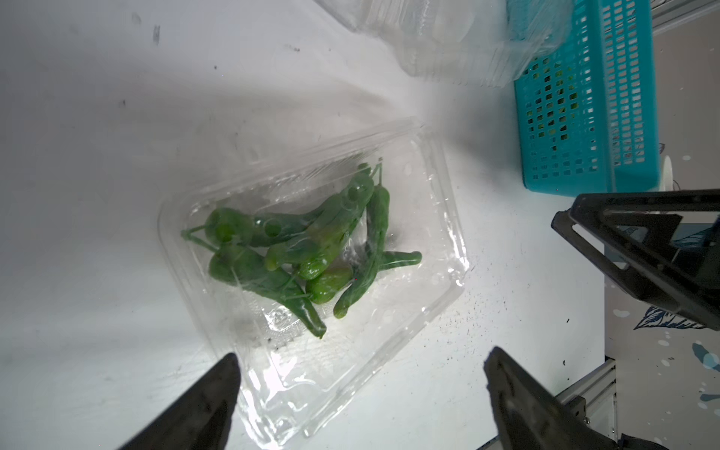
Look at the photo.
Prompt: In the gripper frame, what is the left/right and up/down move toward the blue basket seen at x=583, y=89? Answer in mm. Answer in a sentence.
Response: To line the gripper up with the blue basket seen at x=583, y=89 in its own frame, it should move 249 mm to the right and 83 mm up.

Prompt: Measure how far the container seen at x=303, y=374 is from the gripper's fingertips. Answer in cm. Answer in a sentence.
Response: The straight-line distance between the gripper tips and the container seen at x=303, y=374 is 12.3 cm.

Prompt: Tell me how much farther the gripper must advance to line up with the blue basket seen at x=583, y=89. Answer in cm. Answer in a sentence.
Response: The forward distance from the fingertips along the gripper's pointing direction to the blue basket seen at x=583, y=89 is 24.7 cm.

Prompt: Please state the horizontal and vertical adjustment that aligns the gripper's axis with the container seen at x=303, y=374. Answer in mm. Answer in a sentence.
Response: Aligning the claw with the container seen at x=303, y=374 in gripper coordinates takes 42 mm to the left and 98 mm down.

